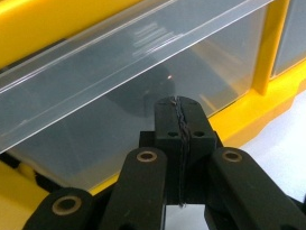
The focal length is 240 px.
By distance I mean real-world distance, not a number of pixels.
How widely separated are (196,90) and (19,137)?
61 millimetres

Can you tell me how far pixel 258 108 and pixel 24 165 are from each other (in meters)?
0.115

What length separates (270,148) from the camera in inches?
5.63

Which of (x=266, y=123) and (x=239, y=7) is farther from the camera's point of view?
(x=266, y=123)

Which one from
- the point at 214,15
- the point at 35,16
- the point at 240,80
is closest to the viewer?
the point at 35,16

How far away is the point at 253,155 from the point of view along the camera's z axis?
0.143m

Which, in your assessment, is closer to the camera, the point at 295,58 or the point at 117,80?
the point at 117,80

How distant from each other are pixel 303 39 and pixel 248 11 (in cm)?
6.6

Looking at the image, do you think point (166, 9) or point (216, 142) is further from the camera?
point (216, 142)

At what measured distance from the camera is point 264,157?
0.141m

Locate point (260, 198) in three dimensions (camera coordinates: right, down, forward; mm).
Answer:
(25, 19, 57)

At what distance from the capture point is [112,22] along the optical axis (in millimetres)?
60

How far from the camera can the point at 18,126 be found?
2.47 inches

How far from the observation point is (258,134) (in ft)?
0.479

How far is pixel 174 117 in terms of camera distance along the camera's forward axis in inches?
3.46

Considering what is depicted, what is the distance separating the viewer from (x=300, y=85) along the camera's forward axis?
14.2 cm

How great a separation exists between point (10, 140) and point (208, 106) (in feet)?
0.293

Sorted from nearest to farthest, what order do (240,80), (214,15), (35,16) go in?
(35,16)
(214,15)
(240,80)

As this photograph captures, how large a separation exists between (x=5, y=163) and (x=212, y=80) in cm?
8.2

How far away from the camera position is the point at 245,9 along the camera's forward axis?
77mm

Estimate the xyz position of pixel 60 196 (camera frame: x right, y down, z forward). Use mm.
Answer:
(-23, 20, 60)

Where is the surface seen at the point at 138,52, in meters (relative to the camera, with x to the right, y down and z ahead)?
(-0.004, -0.017, 0.067)
